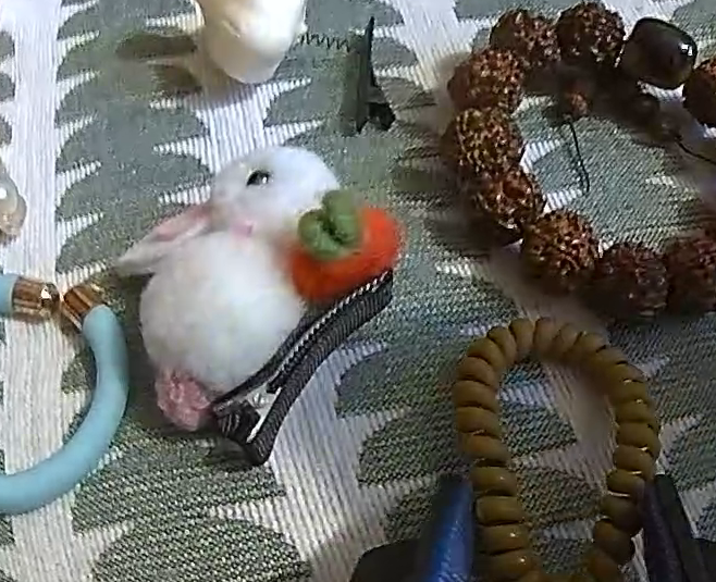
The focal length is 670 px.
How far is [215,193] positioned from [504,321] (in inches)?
2.80

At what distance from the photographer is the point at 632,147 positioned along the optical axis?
17.2cm

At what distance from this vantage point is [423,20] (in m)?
0.194

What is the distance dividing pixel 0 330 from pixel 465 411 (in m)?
0.117

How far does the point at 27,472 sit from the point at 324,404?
6.8 cm

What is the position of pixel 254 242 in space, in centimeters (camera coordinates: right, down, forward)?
(-2.1, -0.9, 13.1)

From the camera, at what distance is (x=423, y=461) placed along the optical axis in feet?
0.448

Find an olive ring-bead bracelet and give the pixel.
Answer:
(484, 487)

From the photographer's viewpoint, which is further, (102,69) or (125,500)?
(102,69)

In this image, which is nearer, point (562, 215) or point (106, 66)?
point (562, 215)

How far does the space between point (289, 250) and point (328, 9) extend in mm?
103

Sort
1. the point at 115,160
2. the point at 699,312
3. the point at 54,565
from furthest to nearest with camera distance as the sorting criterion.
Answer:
the point at 115,160, the point at 699,312, the point at 54,565

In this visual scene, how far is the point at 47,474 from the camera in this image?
0.127 meters

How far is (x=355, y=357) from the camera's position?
15.0 centimetres

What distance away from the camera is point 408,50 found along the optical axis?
0.621 feet

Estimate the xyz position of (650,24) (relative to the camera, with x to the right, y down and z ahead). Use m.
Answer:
(0.076, -0.075, 0.163)

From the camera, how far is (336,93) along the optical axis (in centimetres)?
18.3

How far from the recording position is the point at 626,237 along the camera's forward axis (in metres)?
0.161

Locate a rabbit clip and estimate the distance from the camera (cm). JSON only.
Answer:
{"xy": [239, 281], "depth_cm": 12.6}
